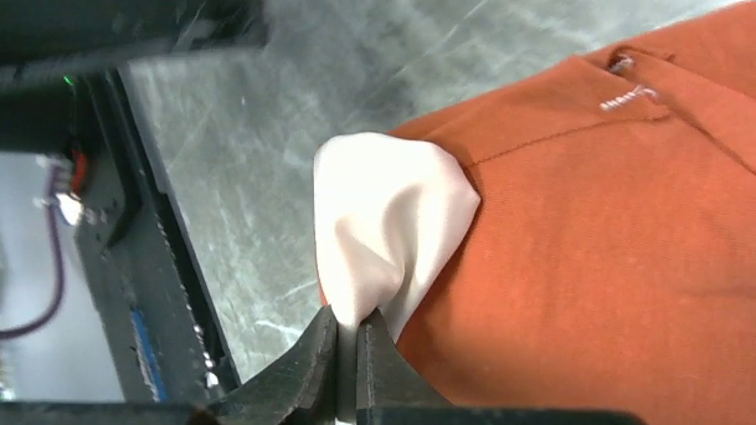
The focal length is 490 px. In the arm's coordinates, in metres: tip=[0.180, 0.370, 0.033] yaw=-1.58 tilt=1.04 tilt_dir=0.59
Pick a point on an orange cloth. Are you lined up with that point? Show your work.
Orange cloth: at (597, 287)
Spot straight below the gripper: (386, 310)
Error right in the image ~ 0.067 m
Error up in the image ~ 0.014 m
Image right, in the arm's axes = (cos(yaw), sin(yaw)) = (cos(-1.58), sin(-1.58)) = (-0.009, -1.000)
Image up, in the arm's axes = (-sin(yaw), cos(yaw)) = (1.000, -0.009)
Move = error right * image right + error up * image up = 0.067 * (-0.009, -1.000) + 0.014 * (1.000, -0.009) = (0.013, -0.067) m
Goal = tip + move = (0.180, 0.370) + (0.013, -0.067) = (0.193, 0.303) m
Length of the move = sqrt(0.013**2 + (-0.067)**2) = 0.068 m
Lined up (within 0.02 m)? 0.068 >= 0.02, so no
